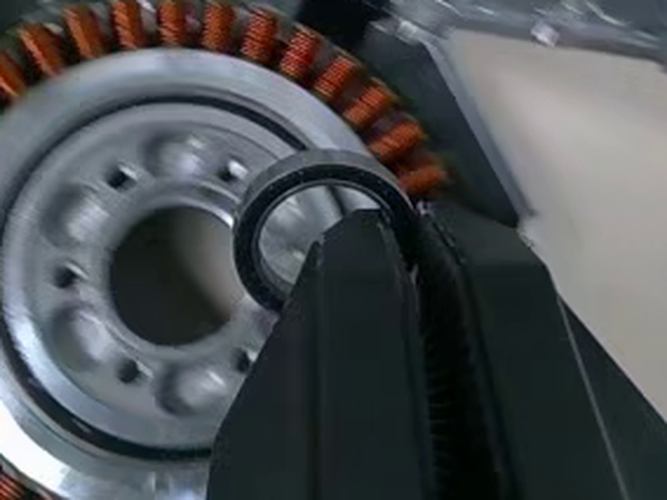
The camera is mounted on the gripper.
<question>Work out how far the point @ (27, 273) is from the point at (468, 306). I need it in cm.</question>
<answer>Approximately 6.2 cm</answer>
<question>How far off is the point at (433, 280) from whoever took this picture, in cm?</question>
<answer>Approximately 8.2 cm</answer>
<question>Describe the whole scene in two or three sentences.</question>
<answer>A round, silver metal part with a large central hole and several smaller holes fills the left side, with copper-wound coils along its outer edge. Two black gripper jaws reach in from the bottom and hold a dark ring in front of it. A plain beige area is visible on the right, with something clear and shiny along the top.</answer>
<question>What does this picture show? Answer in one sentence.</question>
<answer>Black gripper jaws are holding a thin dark ring over a round silver metal part with copper coils around its edge.</answer>
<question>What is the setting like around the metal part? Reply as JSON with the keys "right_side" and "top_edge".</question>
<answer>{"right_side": "plain beige surface", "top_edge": "clear, shiny material"}</answer>
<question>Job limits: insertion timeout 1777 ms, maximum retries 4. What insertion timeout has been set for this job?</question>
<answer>The insertion timeout is 1777 ms.</answer>
